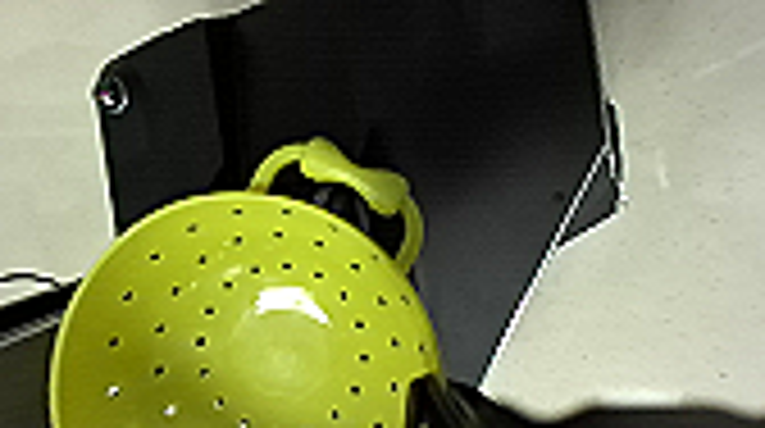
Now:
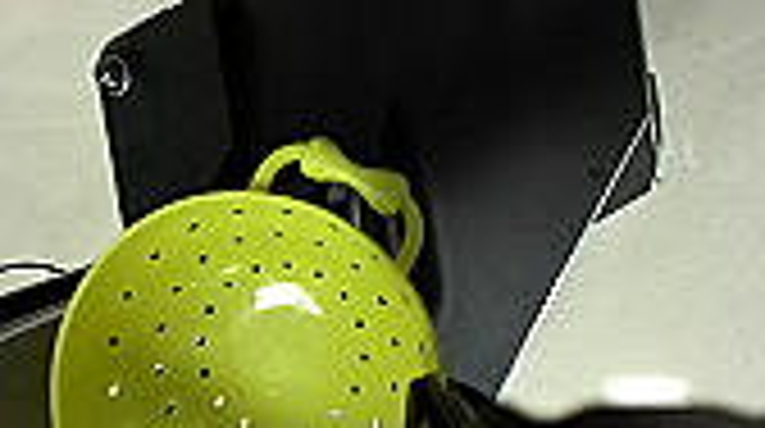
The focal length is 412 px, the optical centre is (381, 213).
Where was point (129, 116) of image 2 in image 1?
[126, 132]
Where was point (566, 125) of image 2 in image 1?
[532, 151]
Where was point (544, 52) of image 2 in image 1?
[512, 83]
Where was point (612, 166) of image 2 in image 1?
[571, 192]
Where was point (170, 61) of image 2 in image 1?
[166, 81]
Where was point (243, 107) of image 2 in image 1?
[234, 126]
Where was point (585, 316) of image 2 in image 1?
[565, 331]
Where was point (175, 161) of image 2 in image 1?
[168, 176]
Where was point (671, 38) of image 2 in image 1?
[644, 66]
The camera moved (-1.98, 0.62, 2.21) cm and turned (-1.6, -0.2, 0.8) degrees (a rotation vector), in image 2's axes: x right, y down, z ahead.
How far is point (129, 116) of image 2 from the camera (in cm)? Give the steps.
Match in image 1: (126, 132)
Lens distortion: small
Corrected for the turn = (126, 132) rotated by (1.6, 0.2, -0.8) degrees = (125, 124)
Disparity in y = 124 - 116 = 8 px, too small to triangulate
Depth by eye ~ 55.8 cm
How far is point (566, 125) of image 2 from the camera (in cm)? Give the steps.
Match in image 1: (532, 151)
Lens distortion: small
Corrected for the turn = (532, 151) rotated by (1.6, 0.2, -0.8) degrees = (533, 137)
Disparity in x = 533 - 566 = -33 px
Pixels from centre = 533 - 381 = 152 px
Depth = (focal length * move right - pixels from centre * move ahead) / disparity = (412 * (-1.98) - 152 * 2.21) / (-33) = (-815.76 - 335.92) / (-33) = -1151.68 / (-33) = 34.9 cm
